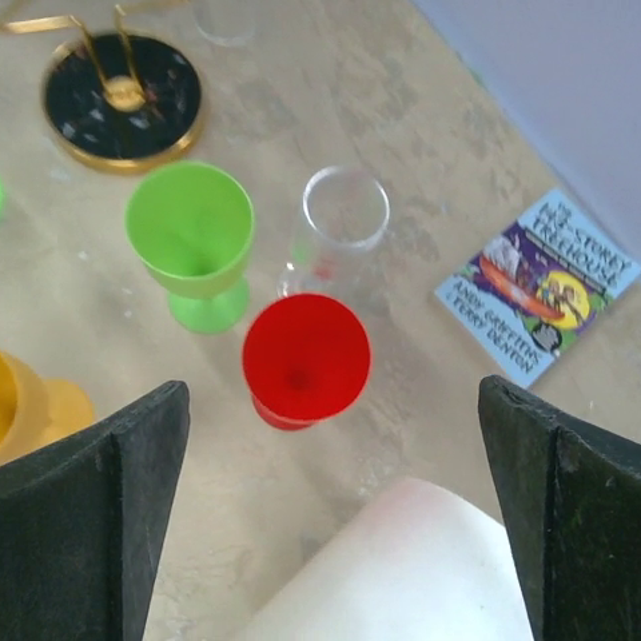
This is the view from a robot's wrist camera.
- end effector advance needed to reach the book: 11 inches
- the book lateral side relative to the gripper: right
